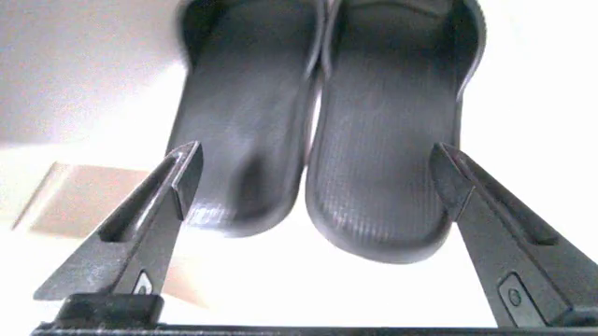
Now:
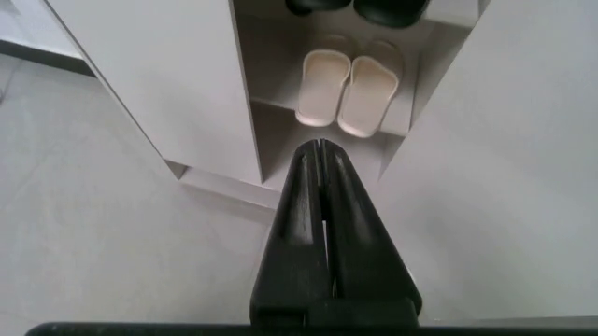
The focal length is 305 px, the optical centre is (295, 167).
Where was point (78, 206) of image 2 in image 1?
out of view
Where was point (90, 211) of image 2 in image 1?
out of view
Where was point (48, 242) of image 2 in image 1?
out of view
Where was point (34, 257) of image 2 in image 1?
out of view
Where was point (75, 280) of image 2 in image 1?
out of view
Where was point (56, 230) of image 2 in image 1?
out of view
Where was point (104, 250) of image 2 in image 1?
out of view
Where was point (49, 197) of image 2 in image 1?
out of view
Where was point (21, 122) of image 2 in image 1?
out of view
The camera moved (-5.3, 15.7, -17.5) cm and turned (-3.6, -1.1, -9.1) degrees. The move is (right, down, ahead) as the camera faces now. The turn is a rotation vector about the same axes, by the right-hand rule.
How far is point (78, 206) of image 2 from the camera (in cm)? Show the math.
In image 1: out of view, so can't triangulate
Depth by eye ≈ 84.7 cm
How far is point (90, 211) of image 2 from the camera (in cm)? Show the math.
In image 1: out of view, so can't triangulate
Depth by eye ≈ 83.8 cm
